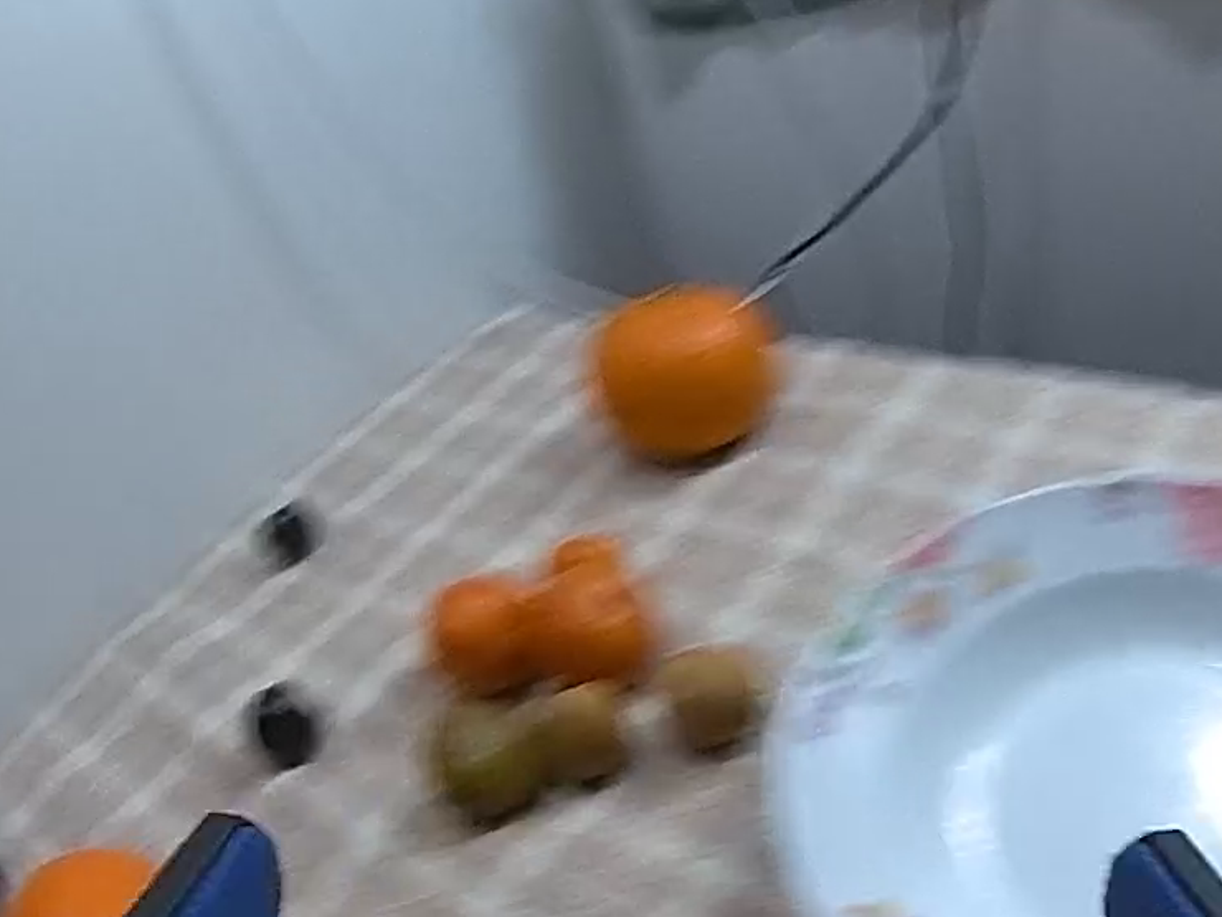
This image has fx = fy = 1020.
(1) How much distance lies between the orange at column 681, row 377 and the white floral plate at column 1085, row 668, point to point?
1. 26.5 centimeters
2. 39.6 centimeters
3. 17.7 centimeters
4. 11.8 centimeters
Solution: 3
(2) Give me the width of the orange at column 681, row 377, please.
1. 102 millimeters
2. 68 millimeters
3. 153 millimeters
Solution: 2
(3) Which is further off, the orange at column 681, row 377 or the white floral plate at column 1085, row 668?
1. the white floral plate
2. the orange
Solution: 2
